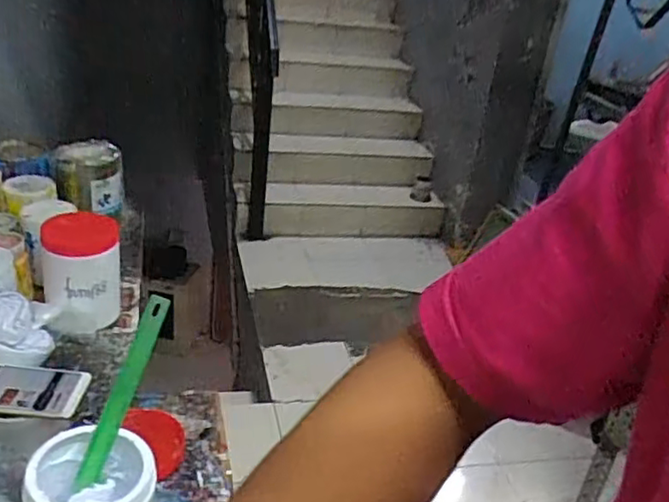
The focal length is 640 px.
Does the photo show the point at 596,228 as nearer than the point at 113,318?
Yes

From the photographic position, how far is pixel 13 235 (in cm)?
90.2

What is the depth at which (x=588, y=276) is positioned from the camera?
0.892ft

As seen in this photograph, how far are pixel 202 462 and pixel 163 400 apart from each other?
0.112 metres

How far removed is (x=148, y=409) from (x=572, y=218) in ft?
1.981

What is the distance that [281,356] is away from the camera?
6.967 ft

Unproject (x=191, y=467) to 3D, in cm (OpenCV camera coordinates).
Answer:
(-15.6, 23.5, 69.2)

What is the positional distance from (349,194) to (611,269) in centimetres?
264.1

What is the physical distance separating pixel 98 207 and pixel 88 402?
44.4 centimetres

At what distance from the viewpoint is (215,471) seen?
69.3cm

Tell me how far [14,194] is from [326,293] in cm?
170.8

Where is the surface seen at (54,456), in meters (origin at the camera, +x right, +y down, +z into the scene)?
(-0.234, 0.171, 0.523)

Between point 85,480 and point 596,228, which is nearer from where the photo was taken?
point 596,228

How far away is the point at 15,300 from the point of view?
780 millimetres

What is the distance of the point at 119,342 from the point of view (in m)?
0.872

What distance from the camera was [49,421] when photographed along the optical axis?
2.154ft

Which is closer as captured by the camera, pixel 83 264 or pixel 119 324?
pixel 83 264

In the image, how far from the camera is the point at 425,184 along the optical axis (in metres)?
2.895

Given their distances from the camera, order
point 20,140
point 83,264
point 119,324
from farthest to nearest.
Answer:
point 20,140, point 119,324, point 83,264

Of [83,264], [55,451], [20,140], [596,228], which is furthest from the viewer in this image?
[20,140]

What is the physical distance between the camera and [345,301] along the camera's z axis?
262.6 cm

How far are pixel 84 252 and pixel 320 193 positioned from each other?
1962 millimetres

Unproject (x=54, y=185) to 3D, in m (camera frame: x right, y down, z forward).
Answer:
(-0.463, -0.108, 1.037)
